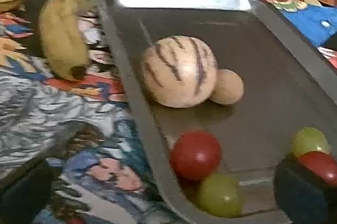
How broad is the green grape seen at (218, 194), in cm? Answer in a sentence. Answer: From the image, the width of the green grape seen at (218, 194) is estimated at 2.4 centimeters.
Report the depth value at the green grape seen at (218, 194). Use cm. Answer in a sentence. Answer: The camera sees the green grape seen at (218, 194) at a depth of 21.1 centimeters.
